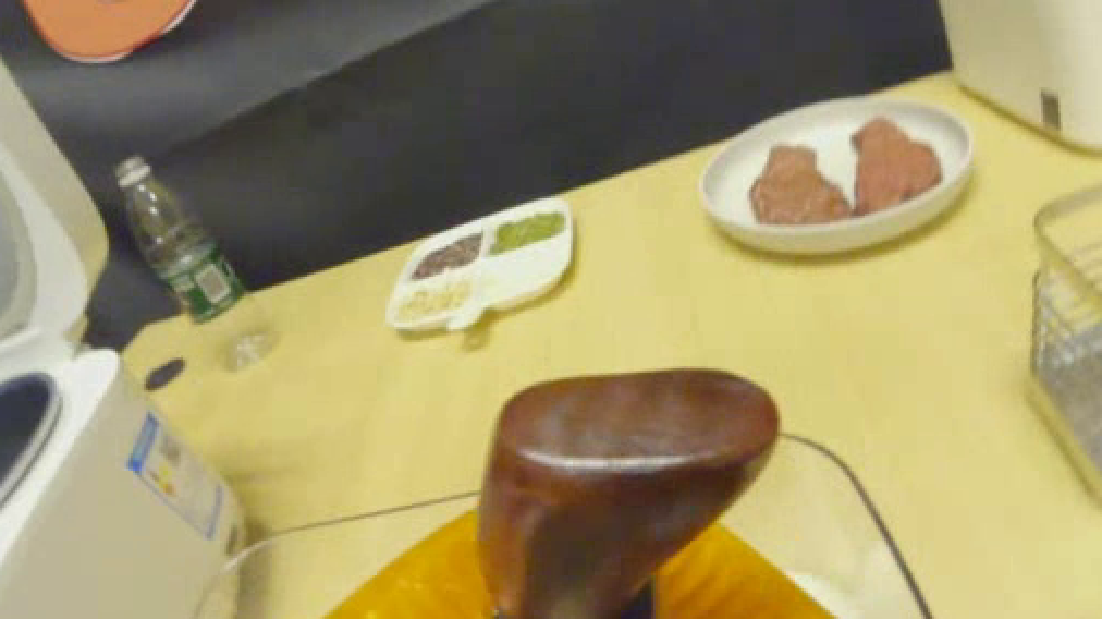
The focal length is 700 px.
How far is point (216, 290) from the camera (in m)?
0.56
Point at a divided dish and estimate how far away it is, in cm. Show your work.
Pixel: (480, 264)
Edge pixels: (387, 307), (574, 236)
Apparent size = sqrt((574 - 387)^2 + (307 - 236)^2) = 200 px
Actual size: about 17.0 cm
Distance from the camera = focal length * actual size / apparent size = 700 * 17.0 / 200 = 59.5 cm
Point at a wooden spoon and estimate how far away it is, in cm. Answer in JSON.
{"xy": [621, 482], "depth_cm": 6.6}
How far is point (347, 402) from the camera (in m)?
0.47
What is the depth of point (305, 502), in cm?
37.3
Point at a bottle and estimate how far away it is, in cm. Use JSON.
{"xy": [177, 243], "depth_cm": 53.5}
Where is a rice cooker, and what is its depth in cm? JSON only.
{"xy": [29, 559], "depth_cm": 17.7}
